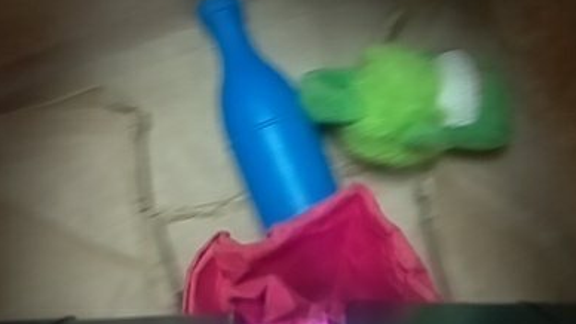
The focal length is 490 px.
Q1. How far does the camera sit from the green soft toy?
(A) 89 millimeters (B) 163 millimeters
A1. B

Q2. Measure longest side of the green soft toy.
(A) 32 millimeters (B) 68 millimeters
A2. B

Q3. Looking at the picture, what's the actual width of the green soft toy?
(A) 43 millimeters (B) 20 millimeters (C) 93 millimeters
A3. A

